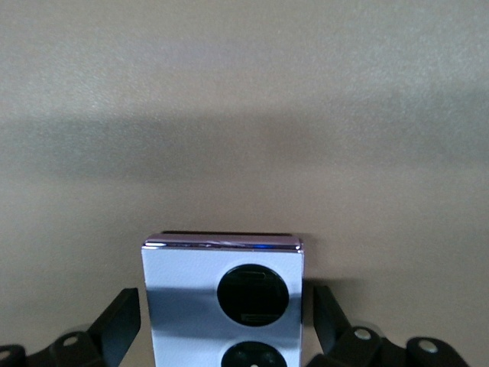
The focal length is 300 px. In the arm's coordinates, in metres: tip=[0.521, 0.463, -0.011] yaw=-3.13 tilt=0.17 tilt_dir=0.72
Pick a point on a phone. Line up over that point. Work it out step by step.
Phone: pixel (225, 290)
Where the gripper would land: (226, 292)
Error right in the image ≈ 0.005 m
Error up in the image ≈ 0.020 m
Image right, in the arm's axes = (cos(yaw), sin(yaw)) = (cos(-3.13), sin(-3.13)) = (-1.000, -0.012)
Image up, in the arm's axes = (-sin(yaw), cos(yaw)) = (0.012, -1.000)
Move = error right * image right + error up * image up = 0.005 * (-1.000, -0.012) + 0.020 * (0.012, -1.000) = (-0.005, -0.020) m
New position = tip + move = (0.521, 0.463) + (-0.005, -0.020) = (0.516, 0.443) m
Length of the move = sqrt((-0.005)^2 + (-0.020)^2) = 0.021 m
Lined up already (within 0.02 m)? 0.021 >= 0.02, so no
